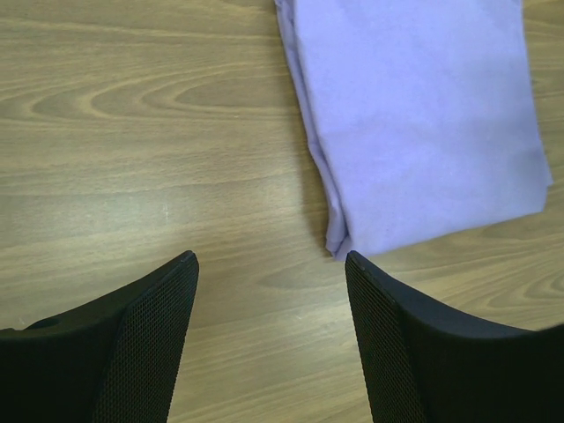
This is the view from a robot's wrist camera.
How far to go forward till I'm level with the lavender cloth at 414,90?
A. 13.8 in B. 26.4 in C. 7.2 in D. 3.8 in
C. 7.2 in
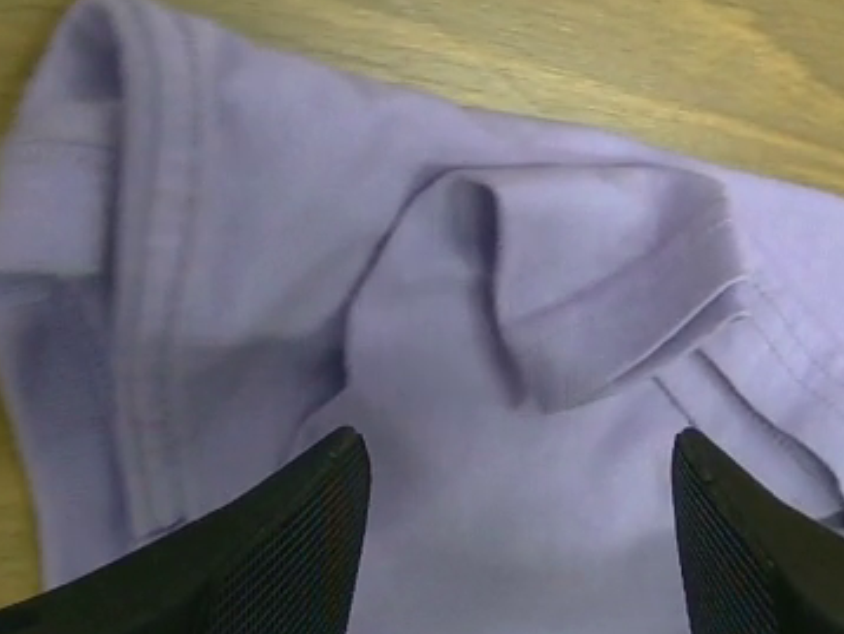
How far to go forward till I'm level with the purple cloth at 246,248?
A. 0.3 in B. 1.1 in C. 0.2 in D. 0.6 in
B. 1.1 in
